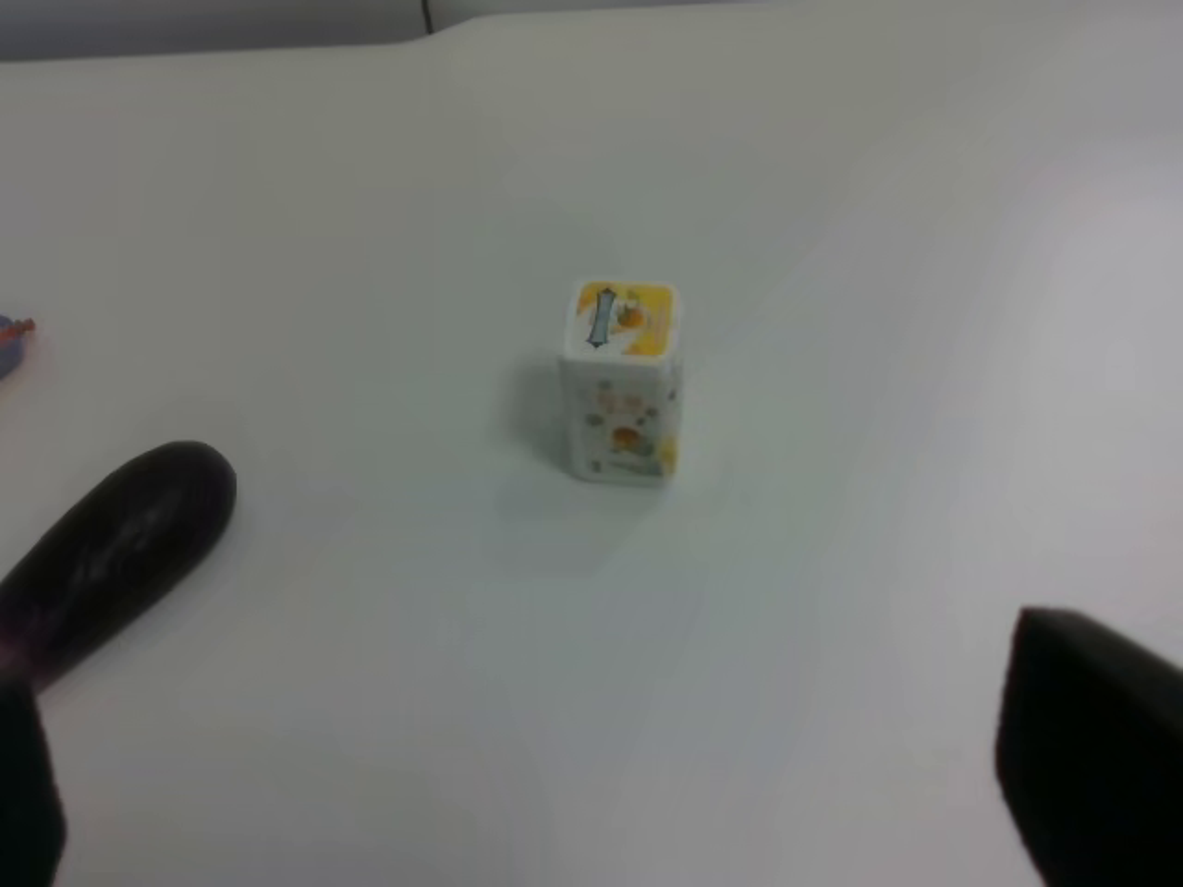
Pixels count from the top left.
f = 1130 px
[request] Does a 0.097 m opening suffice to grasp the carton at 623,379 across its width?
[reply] yes
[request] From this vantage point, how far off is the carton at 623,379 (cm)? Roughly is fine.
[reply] 38 cm from the camera.
